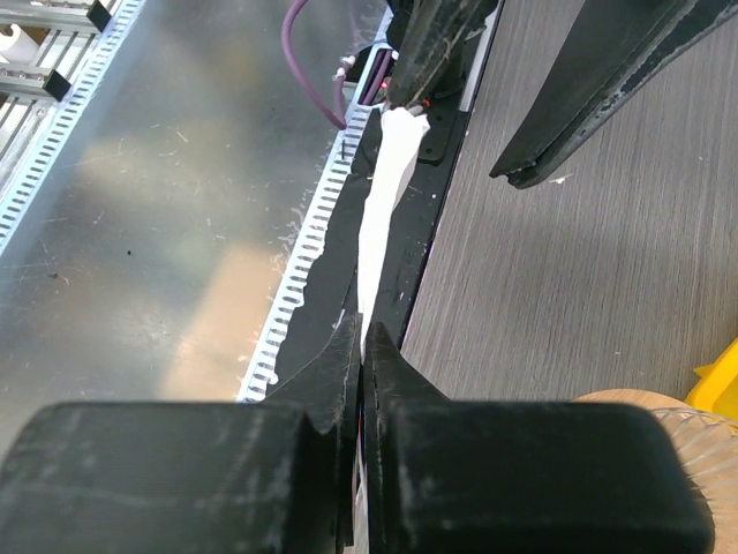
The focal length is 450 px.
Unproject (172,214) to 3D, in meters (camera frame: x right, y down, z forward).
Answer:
(-0.214, -0.067, 0.485)

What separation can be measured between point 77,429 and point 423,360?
373 millimetres

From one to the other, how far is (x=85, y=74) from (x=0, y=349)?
0.35 metres

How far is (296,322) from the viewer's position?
42.2cm

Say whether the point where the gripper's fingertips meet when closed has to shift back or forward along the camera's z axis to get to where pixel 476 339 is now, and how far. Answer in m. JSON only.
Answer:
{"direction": "forward", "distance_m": 0.243}

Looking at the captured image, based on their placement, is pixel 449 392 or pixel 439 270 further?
pixel 439 270

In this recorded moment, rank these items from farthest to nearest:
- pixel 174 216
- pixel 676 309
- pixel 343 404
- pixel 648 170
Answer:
pixel 174 216 → pixel 648 170 → pixel 676 309 → pixel 343 404

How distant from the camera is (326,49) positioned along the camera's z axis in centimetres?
52.8

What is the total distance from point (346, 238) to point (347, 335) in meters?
0.32

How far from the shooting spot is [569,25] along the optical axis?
0.48 metres

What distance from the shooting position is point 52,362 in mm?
451

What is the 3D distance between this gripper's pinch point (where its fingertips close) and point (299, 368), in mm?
274

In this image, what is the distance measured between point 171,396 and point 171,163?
0.849 ft

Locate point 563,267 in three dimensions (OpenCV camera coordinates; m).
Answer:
(0.171, -0.008, 0.401)

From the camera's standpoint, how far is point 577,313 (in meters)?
0.39

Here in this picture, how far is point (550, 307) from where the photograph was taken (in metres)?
0.39

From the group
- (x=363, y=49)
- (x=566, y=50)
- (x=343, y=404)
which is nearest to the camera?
(x=343, y=404)

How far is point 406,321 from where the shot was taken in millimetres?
409

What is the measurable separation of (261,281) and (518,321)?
0.799ft

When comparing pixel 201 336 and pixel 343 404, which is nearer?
pixel 343 404

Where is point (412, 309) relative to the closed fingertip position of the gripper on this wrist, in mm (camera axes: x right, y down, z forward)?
(41, 12, 263)

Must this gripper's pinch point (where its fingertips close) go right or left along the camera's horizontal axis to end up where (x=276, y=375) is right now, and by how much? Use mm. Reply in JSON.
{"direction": "left", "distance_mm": 83}

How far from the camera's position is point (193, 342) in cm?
43.4

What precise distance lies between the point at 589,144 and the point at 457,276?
0.608 feet

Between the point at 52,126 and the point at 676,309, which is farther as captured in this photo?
the point at 52,126

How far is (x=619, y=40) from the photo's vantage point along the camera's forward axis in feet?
0.35

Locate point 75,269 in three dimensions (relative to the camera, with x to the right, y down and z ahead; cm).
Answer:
(-31.9, -0.8, 48.3)
